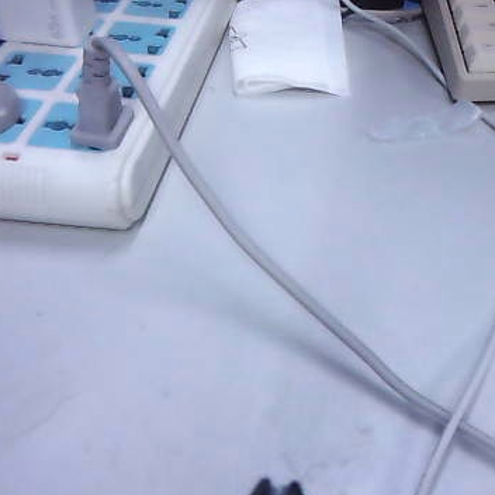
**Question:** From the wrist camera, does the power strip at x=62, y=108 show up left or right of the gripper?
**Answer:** Left

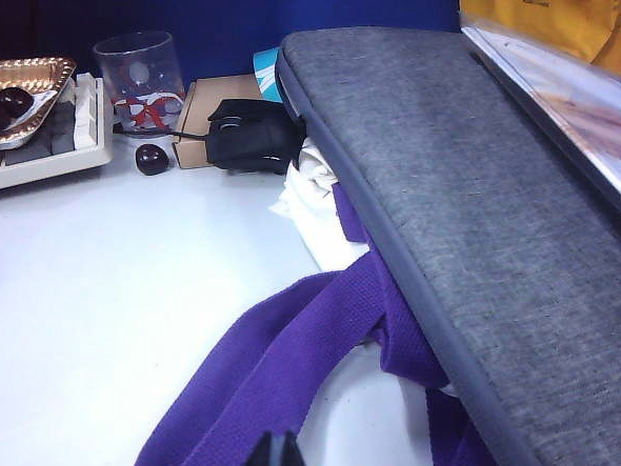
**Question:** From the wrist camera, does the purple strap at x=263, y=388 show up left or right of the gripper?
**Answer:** Left

